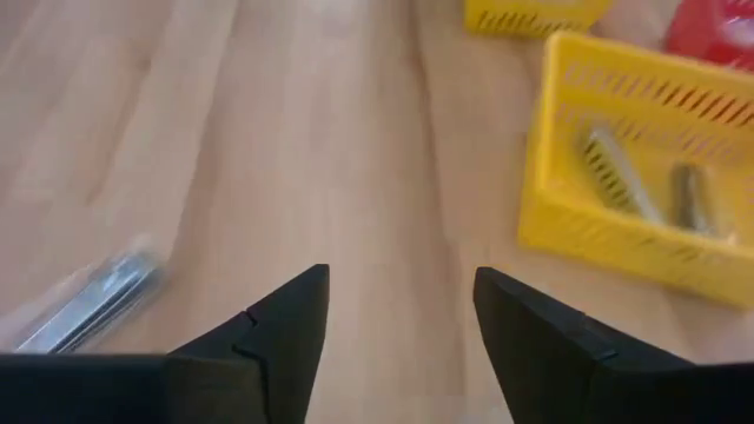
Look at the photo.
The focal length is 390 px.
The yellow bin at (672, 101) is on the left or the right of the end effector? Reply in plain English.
To reach the yellow bin at (672, 101), the hand has to go right.
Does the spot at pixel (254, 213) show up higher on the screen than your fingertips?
Yes.
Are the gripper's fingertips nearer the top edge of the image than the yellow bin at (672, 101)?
No.
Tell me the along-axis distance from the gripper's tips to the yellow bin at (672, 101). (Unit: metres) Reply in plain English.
To be level with the yellow bin at (672, 101), the gripper must still advance 0.12 m.
